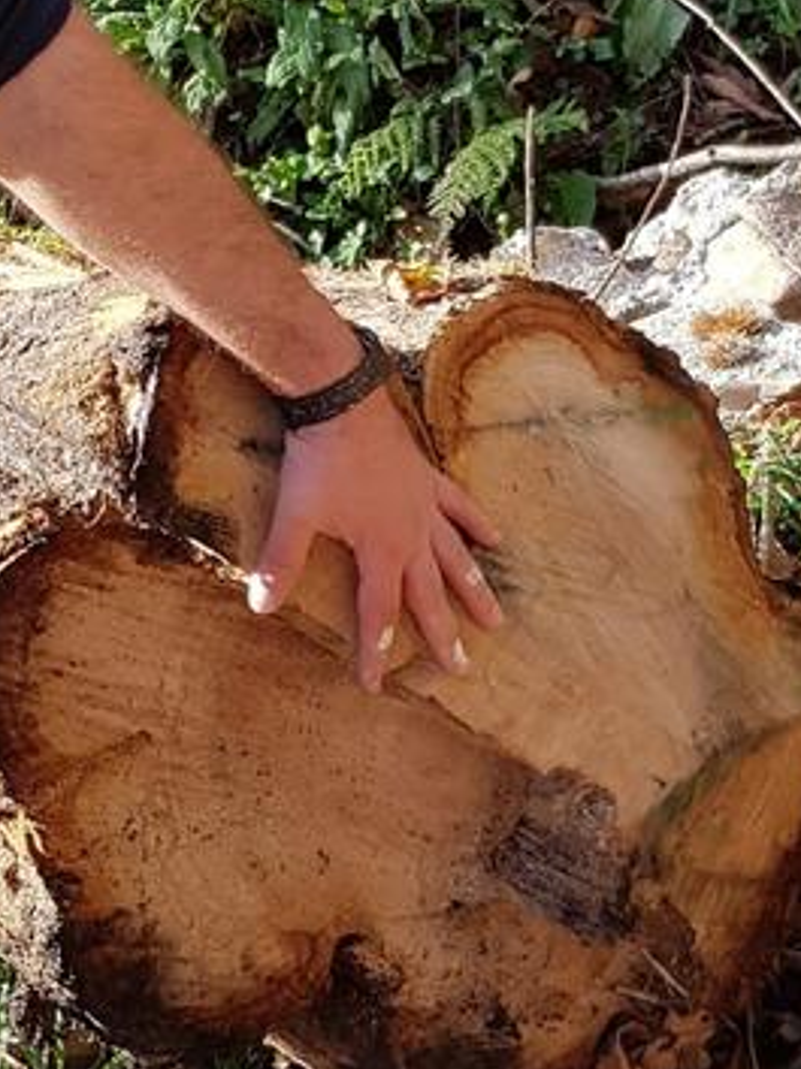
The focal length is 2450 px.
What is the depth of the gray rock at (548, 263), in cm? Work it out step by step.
Edge pixels: (497, 248), (615, 280)
True size ≈ 22.5 cm
Size in the image = √((615 - 497)² + (280 - 248)²) = 122 px
Depth = focal length · true size / size in the image = 2450 · 22.5 / 122 = 451.8 cm
